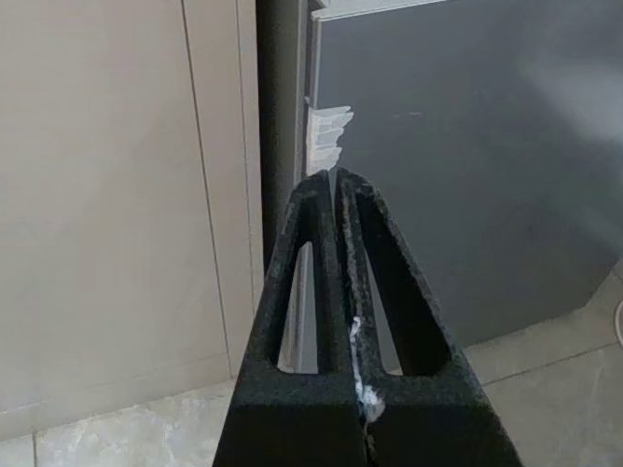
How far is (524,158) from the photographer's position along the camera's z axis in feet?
2.45

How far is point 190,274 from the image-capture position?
33.06 inches

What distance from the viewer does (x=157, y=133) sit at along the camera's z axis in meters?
0.62

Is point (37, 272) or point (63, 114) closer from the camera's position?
point (63, 114)

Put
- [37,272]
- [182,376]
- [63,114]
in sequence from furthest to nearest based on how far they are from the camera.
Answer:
[182,376], [37,272], [63,114]

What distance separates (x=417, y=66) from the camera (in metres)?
0.57

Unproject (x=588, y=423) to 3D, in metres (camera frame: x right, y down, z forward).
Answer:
(0.491, 0.337, 1.097)

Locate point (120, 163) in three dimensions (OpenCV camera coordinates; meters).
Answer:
(-0.206, -0.076, 0.637)

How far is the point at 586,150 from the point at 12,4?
2.219 ft

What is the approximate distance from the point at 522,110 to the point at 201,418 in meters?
0.75

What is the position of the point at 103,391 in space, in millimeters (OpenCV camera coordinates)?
(-350, 266, 1001)

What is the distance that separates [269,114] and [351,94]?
150 mm

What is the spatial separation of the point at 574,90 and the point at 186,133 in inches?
16.99

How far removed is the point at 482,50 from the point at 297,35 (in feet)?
0.60

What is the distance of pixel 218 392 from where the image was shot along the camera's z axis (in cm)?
110.6

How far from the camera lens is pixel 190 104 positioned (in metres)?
0.61

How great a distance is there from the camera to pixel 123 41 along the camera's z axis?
1.740 ft

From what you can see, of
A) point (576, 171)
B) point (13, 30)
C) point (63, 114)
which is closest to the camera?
point (13, 30)

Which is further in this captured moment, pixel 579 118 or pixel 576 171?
pixel 576 171

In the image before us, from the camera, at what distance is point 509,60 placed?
60.3 centimetres

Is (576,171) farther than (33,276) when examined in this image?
Yes

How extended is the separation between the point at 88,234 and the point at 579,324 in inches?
38.27

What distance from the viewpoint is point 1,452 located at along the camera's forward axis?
1.01 m
